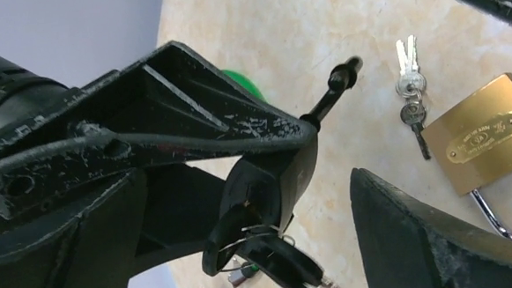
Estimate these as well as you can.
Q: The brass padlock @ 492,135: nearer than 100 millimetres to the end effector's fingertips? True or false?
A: false
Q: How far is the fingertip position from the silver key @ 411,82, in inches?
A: Measured at the fingertips, my distance to the silver key @ 411,82 is 7.4 inches.
